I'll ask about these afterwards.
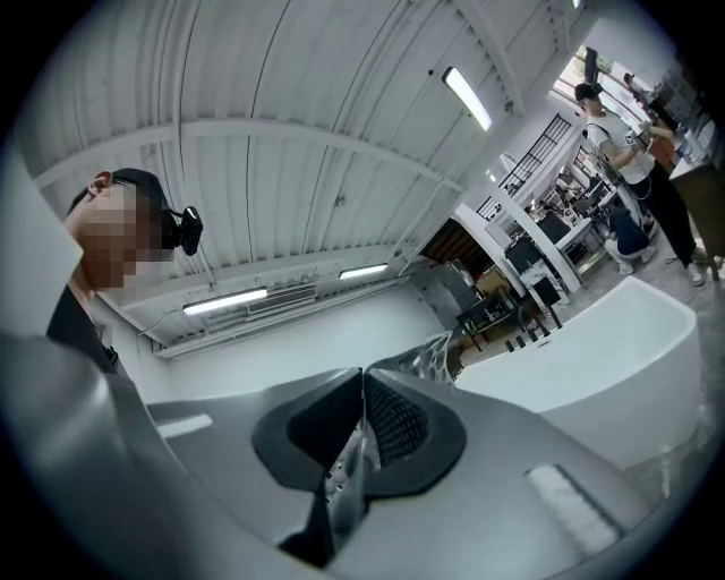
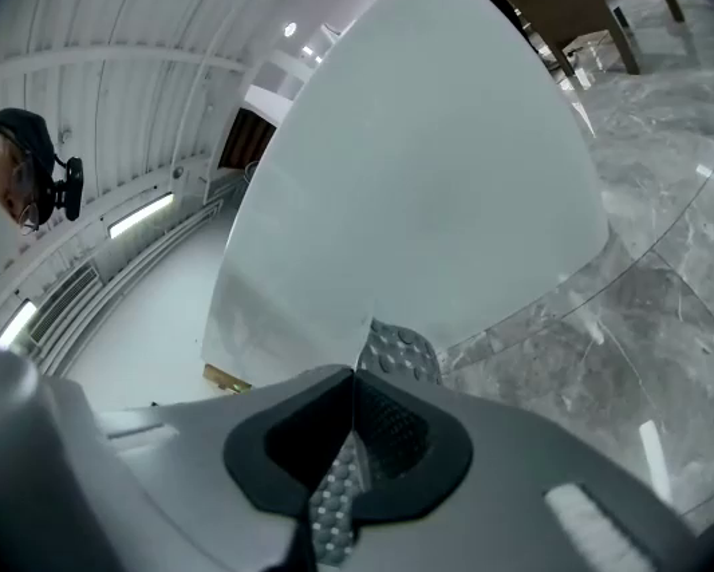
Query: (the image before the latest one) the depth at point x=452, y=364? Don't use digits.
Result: One hundred eighty-five centimetres
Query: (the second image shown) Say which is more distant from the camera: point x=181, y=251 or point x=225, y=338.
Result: Point x=181, y=251
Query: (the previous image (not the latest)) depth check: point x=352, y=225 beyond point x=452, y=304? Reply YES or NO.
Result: NO
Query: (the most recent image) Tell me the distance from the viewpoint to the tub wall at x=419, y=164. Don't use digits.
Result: Twenty-four centimetres
